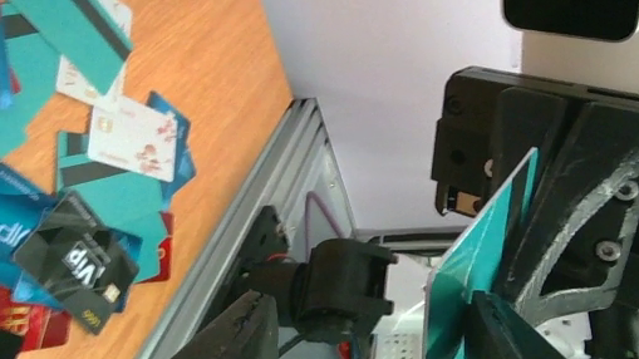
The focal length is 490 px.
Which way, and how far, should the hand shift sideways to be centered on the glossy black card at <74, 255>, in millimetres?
Close to 186mm left.

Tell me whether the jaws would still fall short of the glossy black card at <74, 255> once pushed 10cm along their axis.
Yes

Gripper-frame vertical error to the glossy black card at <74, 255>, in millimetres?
Move the gripper 123mm down.

